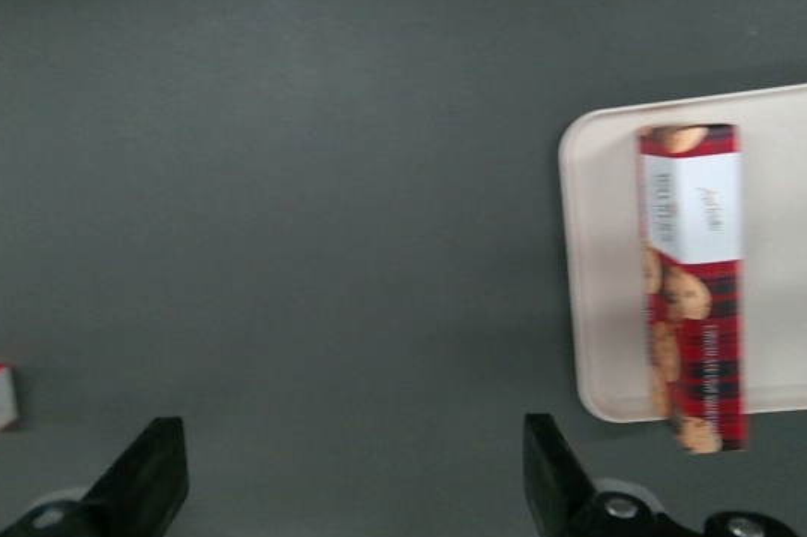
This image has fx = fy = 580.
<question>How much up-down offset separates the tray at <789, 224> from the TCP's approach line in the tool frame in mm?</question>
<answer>8 up</answer>
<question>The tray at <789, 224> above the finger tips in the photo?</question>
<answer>yes</answer>
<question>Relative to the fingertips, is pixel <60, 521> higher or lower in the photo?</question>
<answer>lower</answer>
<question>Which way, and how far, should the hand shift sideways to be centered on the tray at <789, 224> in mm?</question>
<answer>331 to the right</answer>
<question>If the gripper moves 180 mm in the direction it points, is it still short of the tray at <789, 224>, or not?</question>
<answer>yes</answer>
